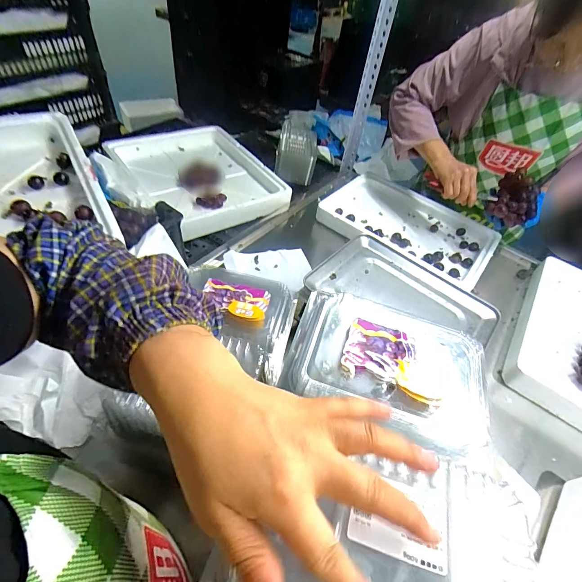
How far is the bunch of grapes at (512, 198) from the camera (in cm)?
78.2
